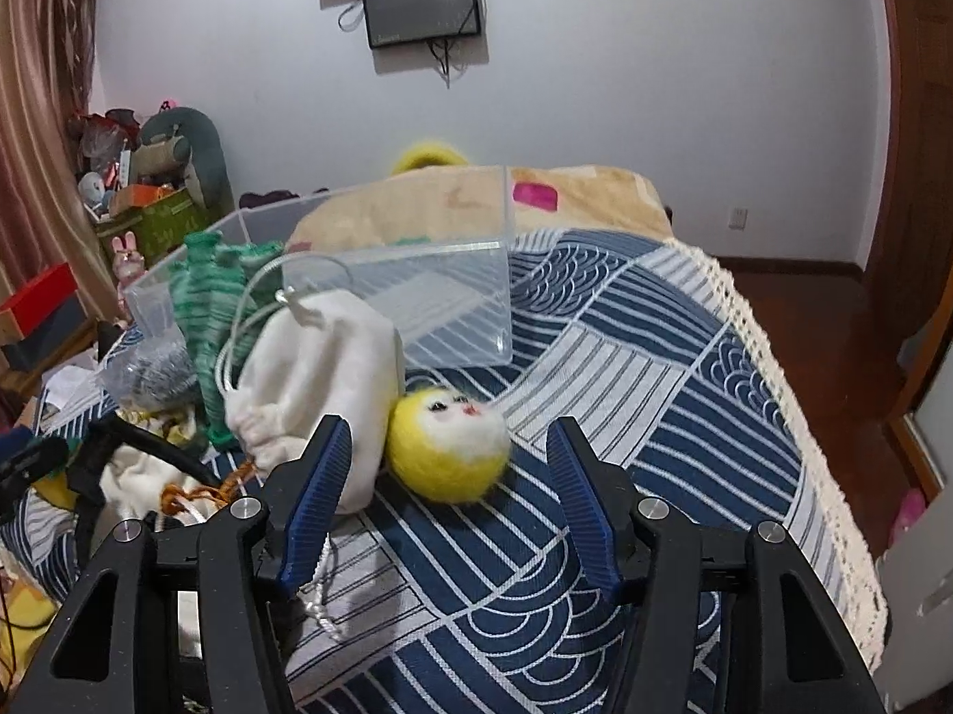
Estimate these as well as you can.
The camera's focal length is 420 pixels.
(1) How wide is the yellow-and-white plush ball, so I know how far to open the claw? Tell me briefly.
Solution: Looks like 4.5 cm.
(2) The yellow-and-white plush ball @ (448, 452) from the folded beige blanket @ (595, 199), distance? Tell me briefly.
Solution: Around 72.0 cm, point to point.
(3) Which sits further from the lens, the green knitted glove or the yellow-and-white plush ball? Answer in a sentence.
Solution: The more distant is the green knitted glove.
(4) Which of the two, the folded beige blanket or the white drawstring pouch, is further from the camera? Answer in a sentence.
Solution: That would be the folded beige blanket.
